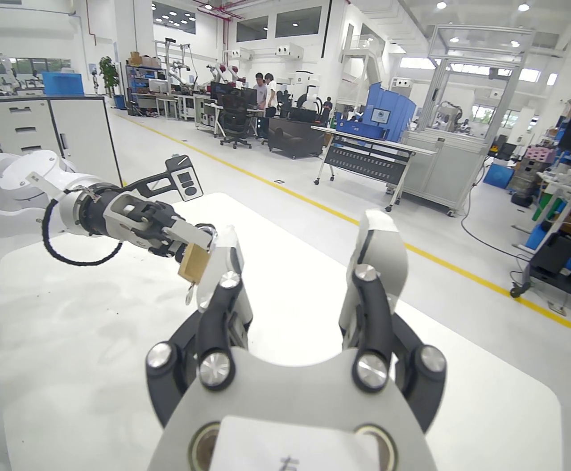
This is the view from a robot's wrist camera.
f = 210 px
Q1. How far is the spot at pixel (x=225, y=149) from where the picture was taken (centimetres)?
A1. 441.8 centimetres

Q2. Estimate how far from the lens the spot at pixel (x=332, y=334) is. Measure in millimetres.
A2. 358 millimetres

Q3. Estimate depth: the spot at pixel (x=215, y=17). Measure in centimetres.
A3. 602.0 centimetres

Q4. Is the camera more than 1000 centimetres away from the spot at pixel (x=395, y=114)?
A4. no

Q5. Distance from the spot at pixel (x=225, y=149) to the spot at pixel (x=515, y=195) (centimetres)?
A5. 584.9 centimetres

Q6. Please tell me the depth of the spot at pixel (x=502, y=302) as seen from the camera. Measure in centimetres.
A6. 142.2 centimetres

